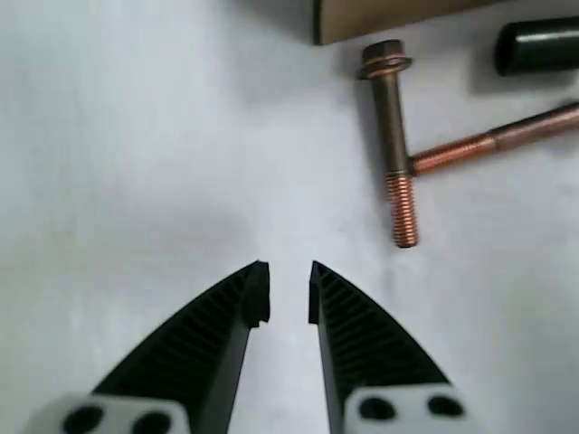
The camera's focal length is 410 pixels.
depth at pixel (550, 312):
6.1 inches
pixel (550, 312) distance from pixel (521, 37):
4.0 inches
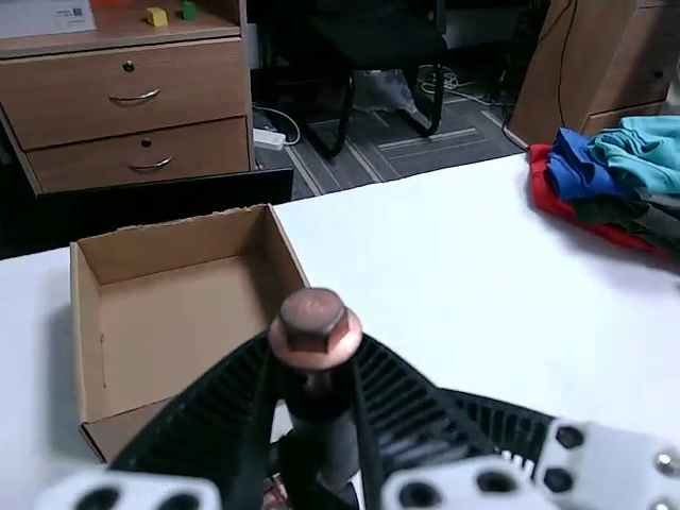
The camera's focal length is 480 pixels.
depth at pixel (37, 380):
13.2 inches
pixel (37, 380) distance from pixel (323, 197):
11.7 inches
